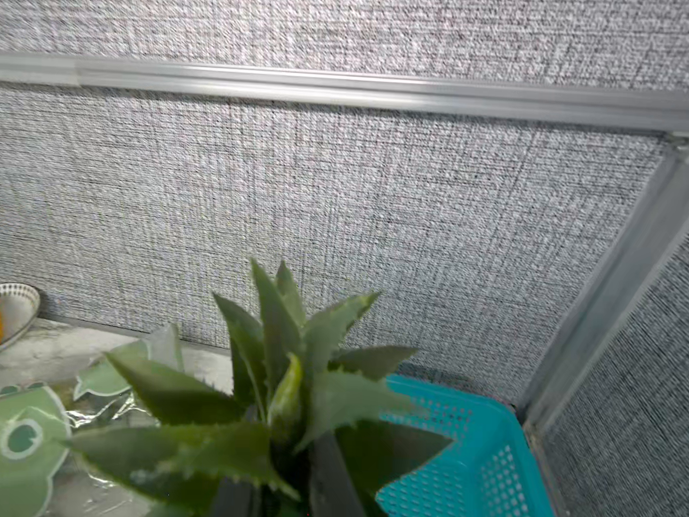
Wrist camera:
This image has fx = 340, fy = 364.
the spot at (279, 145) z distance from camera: 18.2 inches
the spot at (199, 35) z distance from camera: 15.3 inches
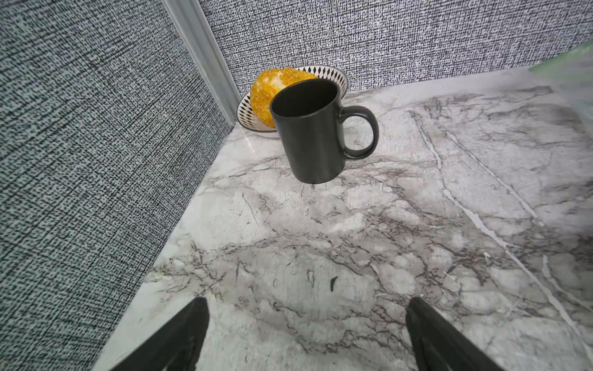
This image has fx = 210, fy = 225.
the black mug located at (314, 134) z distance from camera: 9.0 inches
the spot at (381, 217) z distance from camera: 8.8 inches
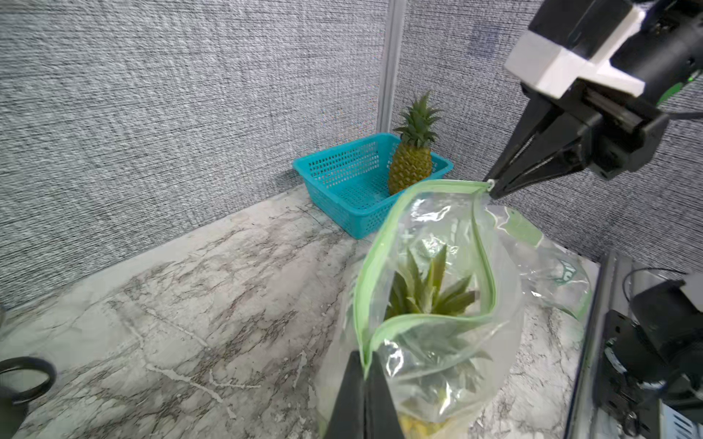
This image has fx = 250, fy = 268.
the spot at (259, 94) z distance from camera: 22.8 inches
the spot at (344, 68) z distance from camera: 27.9 inches
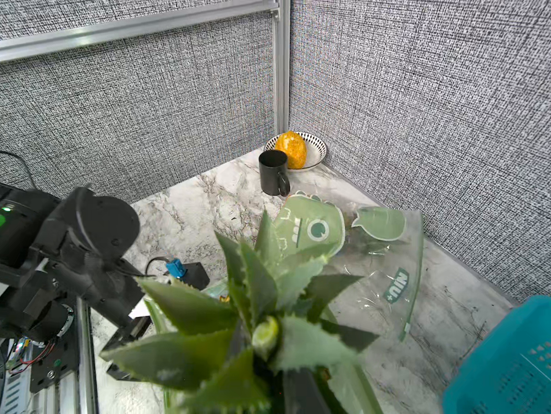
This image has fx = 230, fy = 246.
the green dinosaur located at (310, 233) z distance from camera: 19.1 inches
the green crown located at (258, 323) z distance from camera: 3.2 inches
